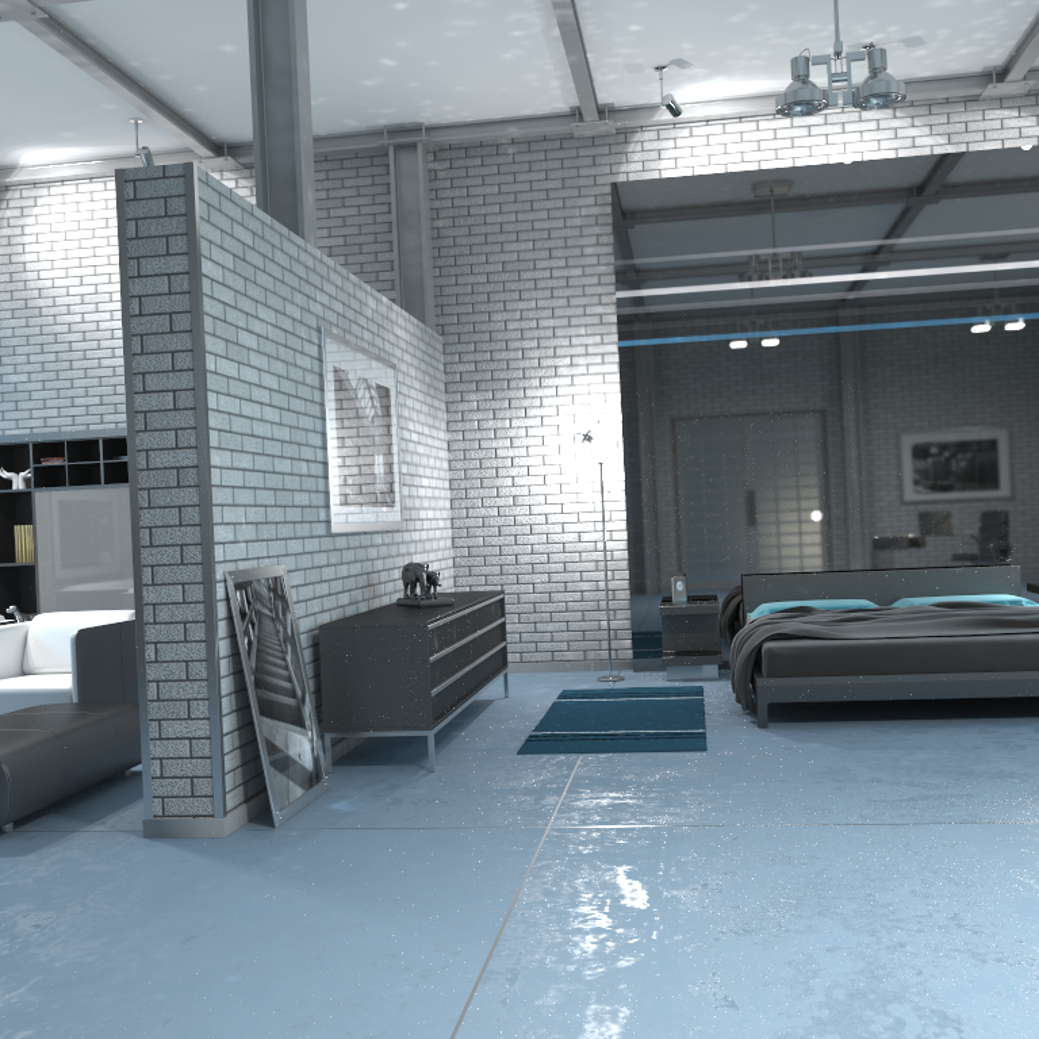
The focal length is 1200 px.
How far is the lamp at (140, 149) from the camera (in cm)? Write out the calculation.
Opposite edges: (134, 117), (145, 167)
Real size ≈ 35.4 cm
Size in pixels = √((145 - 134)² + (167 - 117)²) = 51 px
Depth = focal length × real size / size in pixels = 1200 × 35.4 / 51 = 832.9 cm
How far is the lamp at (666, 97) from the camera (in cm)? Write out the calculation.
Opposite edges: (658, 65), (675, 118)
Real size ≈ 36.1 cm
Size in pixels = √((675 - 658)² + (118 - 65)²) = 56 px
Depth = focal length × real size / size in pixels = 1200 × 36.1 / 56 = 773.6 cm
